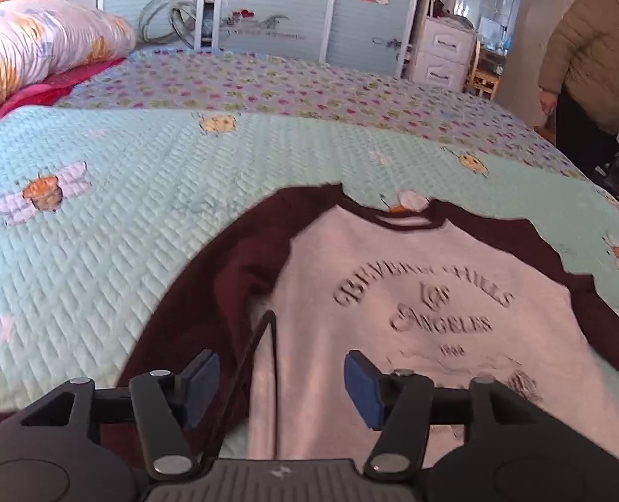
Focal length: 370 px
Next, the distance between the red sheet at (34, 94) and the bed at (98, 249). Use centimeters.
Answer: about 70.1cm
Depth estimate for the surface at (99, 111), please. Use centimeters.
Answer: about 71.0cm
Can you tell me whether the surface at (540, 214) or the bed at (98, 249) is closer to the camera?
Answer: the bed at (98, 249)
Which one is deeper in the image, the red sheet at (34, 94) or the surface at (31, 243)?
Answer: the red sheet at (34, 94)
